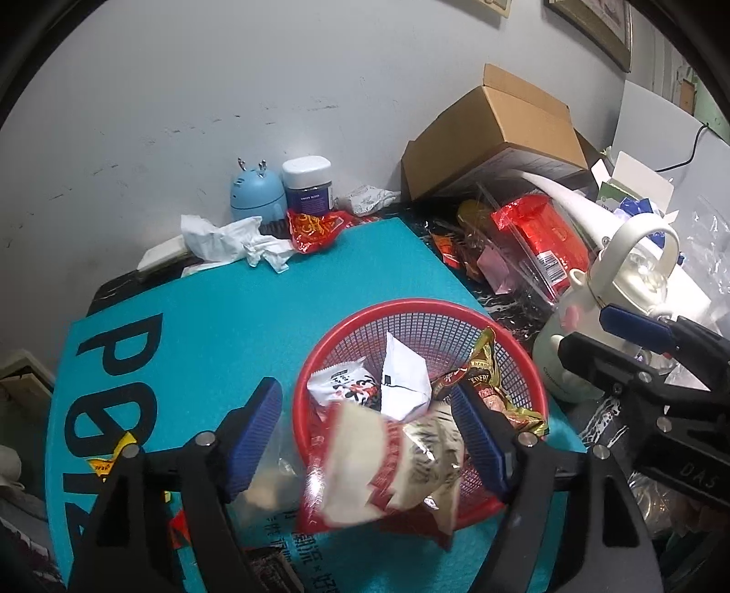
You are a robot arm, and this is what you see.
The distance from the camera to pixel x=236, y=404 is 225 mm.
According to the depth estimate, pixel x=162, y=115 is 245 mm from the camera.
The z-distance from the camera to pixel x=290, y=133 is 350 mm.
